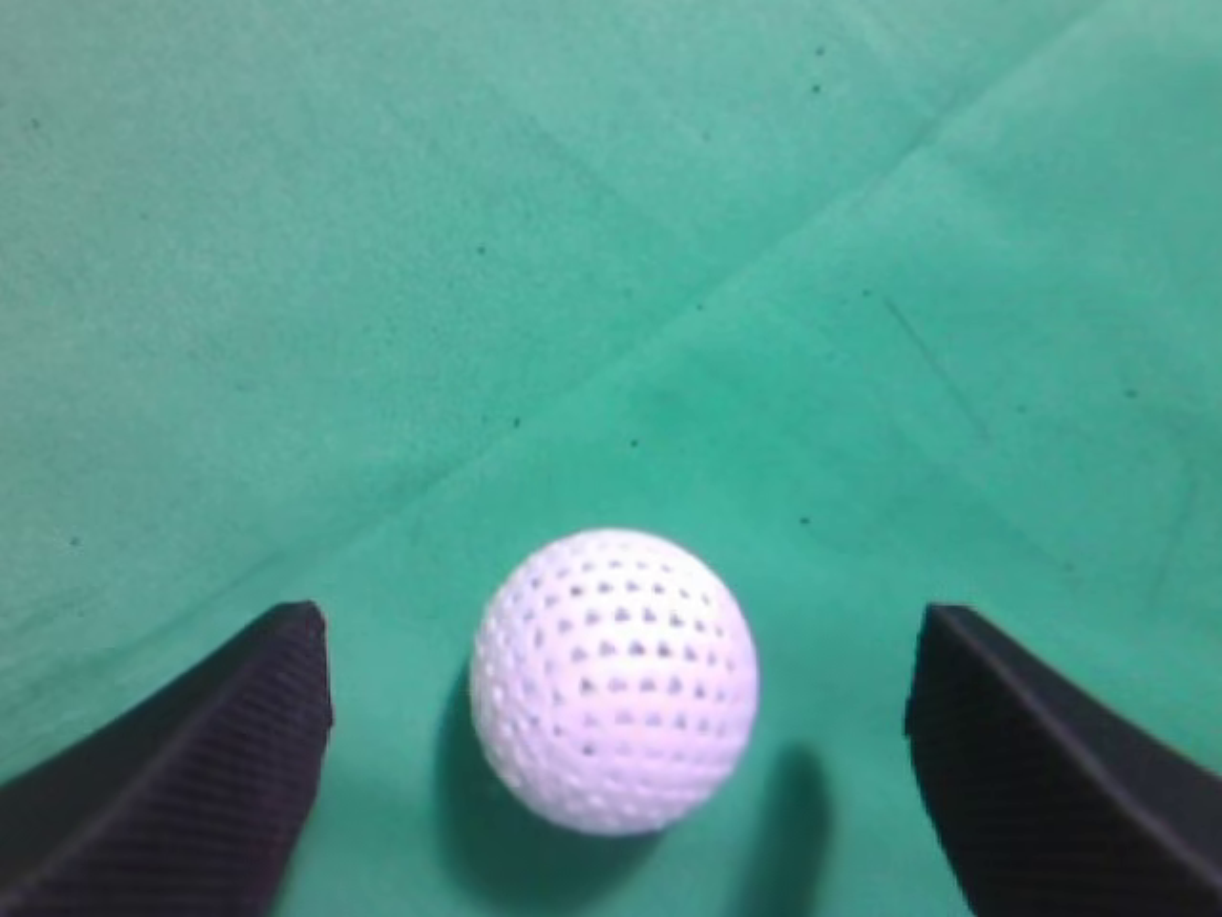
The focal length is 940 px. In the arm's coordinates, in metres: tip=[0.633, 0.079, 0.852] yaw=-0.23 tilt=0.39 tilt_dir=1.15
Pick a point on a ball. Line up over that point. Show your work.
Ball: at (613, 679)
Spot straight below the gripper: (628, 674)
Gap right in the picture ≈ -0.002 m
Gap up in the picture ≈ 0.001 m
Picture right, in the arm's axes = (cos(yaw), sin(yaw)) = (cos(-0.23), sin(-0.23)) = (0.974, -0.228)
Picture up, in the arm's axes = (-sin(yaw), cos(yaw)) = (0.228, 0.974)
Move = gap right * picture right + gap up * picture up = -0.002 * (0.974, -0.228) + 0.001 * (0.228, 0.974) = (-0.002, 0.001) m
Target = tip + move = (0.633, 0.079) + (-0.002, 0.001) = (0.631, 0.080) m
Distance to move = sqrt((-0.002)^2 + 0.001^2) = 0.002 m
Lined up before moving (within 0.02 m)? 0.002 < 0.02, so yes
